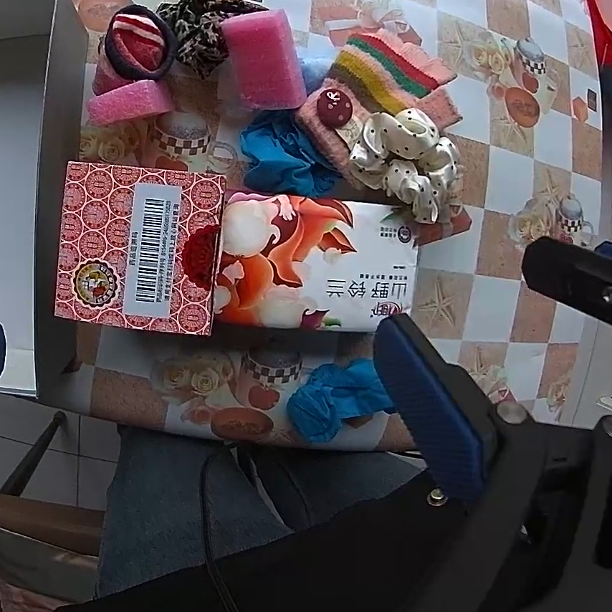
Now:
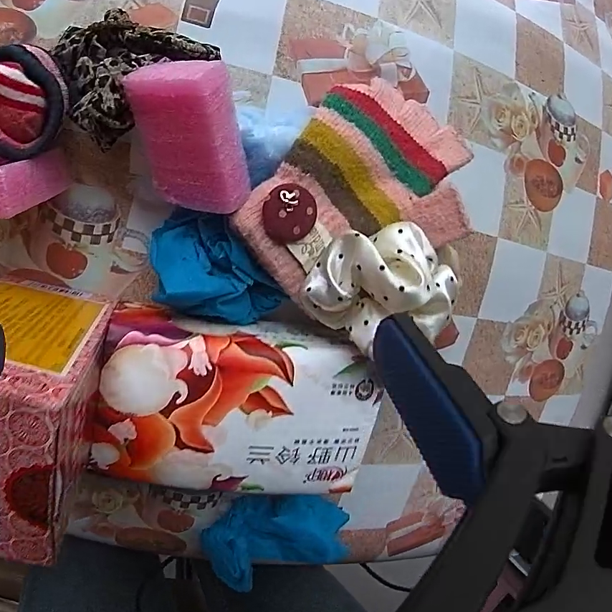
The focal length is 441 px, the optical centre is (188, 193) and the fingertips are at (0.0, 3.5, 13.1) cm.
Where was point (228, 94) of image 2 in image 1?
[290, 30]
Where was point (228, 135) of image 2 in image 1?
[291, 55]
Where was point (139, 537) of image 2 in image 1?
[232, 419]
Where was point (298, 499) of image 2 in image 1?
[366, 345]
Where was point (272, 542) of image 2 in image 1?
[349, 397]
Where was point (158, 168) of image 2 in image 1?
[244, 84]
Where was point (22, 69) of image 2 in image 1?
[149, 17]
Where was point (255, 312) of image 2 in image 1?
[316, 191]
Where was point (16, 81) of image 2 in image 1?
[147, 25]
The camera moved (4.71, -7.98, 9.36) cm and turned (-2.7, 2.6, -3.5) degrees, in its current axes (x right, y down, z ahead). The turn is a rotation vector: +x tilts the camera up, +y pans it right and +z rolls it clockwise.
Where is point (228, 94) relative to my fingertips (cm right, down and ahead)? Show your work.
Same point in image 1: (290, 30)
Lens distortion: too large to triangulate
Estimated depth ≈ 18.8 cm
Right of the camera = (x − centre x) × depth / focal length = (228 − 188) × 18.8 / 441 = 1.7 cm
Down from the camera = (y − centre y) × depth / focal length = (94 − 193) × 18.8 / 441 = -4.2 cm
From the fingertips = (right, down, depth) − fingertips = (1.7, -4.2, 18.8) − (0.0, 3.5, 13.1) = (1.7, -7.7, 5.7) cm
Would the fingertips close on that exact spot? no
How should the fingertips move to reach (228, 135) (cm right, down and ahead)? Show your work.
Same point in image 1: (291, 55)
Lens distortion: too large to triangulate
Estimated depth ≈ 19.2 cm
Right of the camera = (x − centre x) × depth / focal length = (228 − 188) × 19.2 / 441 = 1.7 cm
Down from the camera = (y − centre y) × depth / focal length = (135 − 193) × 19.2 / 441 = -2.5 cm
From the fingertips = (right, down, depth) − fingertips = (1.7, -2.5, 19.2) − (0.0, 3.5, 13.1) = (1.7, -6.0, 6.1) cm
Would the fingertips close on that exact spot? no
